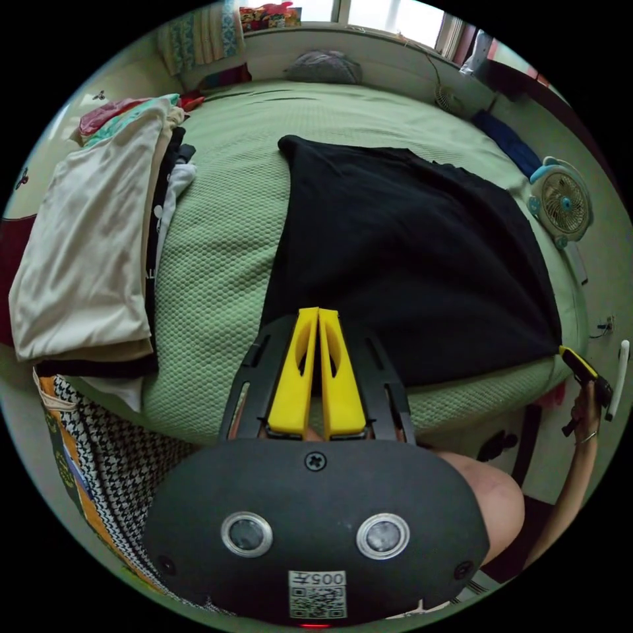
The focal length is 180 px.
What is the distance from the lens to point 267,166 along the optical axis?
0.641ft

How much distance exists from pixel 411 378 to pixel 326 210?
195 millimetres

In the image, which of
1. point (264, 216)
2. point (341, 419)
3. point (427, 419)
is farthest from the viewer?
point (264, 216)

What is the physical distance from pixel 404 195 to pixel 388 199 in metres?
0.031

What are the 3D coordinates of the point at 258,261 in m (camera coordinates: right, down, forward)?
(-0.062, -0.059, 0.174)

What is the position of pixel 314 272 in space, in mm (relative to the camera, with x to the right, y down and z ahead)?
(-5, -45, 170)

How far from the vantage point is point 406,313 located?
170 millimetres

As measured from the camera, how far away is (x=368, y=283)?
17.6 centimetres

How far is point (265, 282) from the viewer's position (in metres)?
0.177

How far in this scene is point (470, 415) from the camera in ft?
0.527

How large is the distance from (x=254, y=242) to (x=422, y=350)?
203 millimetres

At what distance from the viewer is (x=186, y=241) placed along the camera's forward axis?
16.9cm

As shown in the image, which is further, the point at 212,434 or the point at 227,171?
the point at 227,171

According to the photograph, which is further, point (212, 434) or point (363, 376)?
point (212, 434)

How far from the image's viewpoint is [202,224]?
0.568ft

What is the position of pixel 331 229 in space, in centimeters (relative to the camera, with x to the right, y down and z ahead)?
(1.1, -9.4, 17.7)

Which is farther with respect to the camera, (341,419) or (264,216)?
(264,216)

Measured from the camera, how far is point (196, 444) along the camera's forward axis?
176mm

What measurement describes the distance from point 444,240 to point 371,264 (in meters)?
0.113

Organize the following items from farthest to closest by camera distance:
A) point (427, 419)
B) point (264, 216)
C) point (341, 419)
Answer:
point (264, 216)
point (427, 419)
point (341, 419)

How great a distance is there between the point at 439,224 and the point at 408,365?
180 mm

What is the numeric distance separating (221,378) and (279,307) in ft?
0.301

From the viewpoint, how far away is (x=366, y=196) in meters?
0.192
